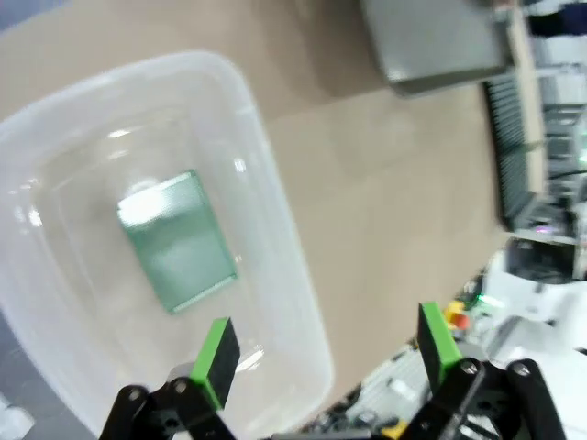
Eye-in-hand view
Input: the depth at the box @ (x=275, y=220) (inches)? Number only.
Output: 9.8
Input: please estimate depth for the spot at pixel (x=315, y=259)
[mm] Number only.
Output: 398
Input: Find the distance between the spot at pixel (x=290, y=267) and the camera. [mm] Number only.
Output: 263
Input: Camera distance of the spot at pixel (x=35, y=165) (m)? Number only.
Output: 0.222
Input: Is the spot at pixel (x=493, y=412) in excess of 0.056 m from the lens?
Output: Yes
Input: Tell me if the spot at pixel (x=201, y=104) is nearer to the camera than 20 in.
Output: Yes
